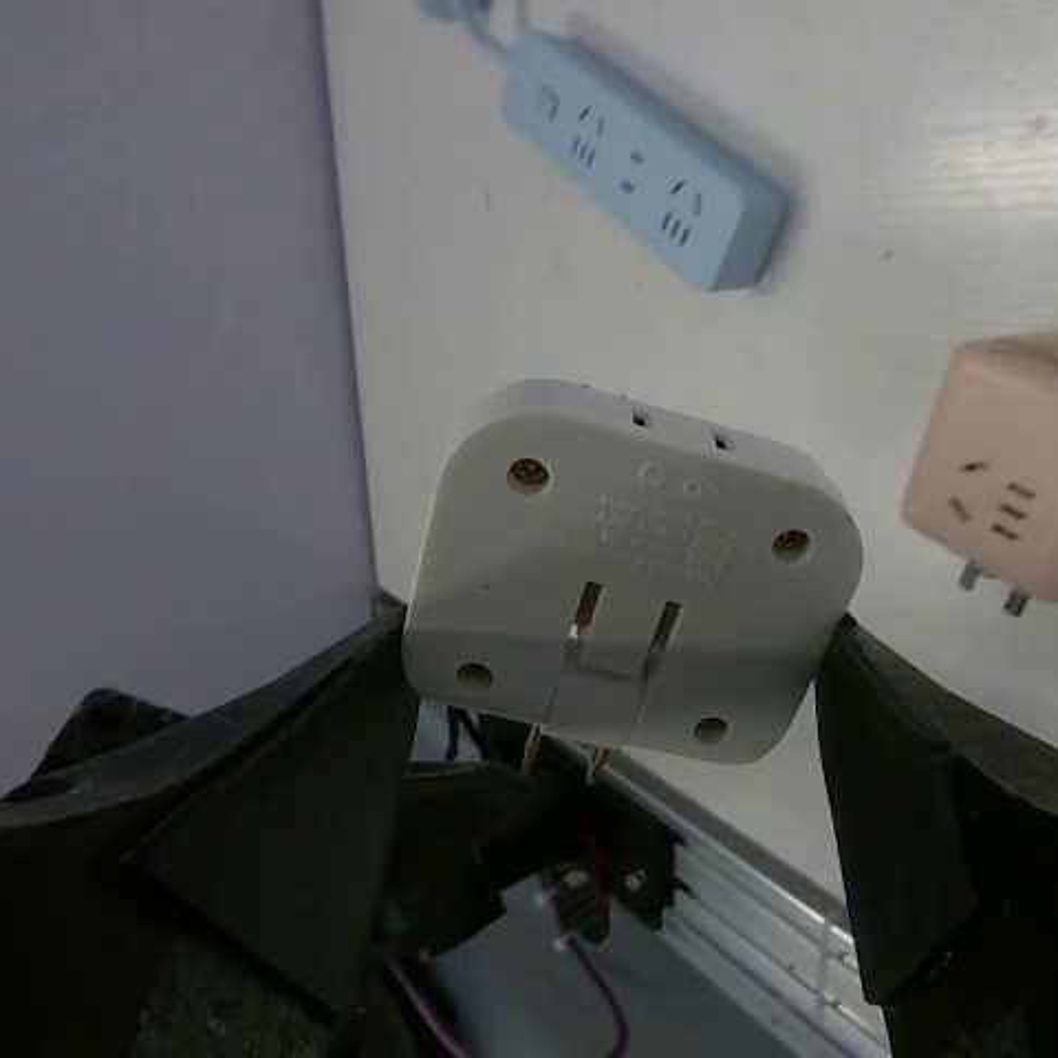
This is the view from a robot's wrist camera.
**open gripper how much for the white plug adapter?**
6.3 cm.

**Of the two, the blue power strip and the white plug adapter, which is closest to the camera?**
The white plug adapter.

